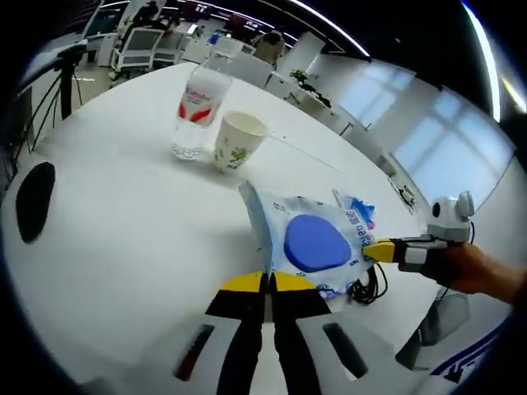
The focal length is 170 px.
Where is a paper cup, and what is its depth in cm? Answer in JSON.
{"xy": [242, 133], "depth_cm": 20.4}
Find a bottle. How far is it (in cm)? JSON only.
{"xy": [207, 85], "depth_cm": 15.9}
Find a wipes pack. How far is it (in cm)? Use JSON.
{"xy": [311, 239], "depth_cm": 19.2}
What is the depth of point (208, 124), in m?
0.20
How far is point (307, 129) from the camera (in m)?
0.70
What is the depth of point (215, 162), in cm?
24.6
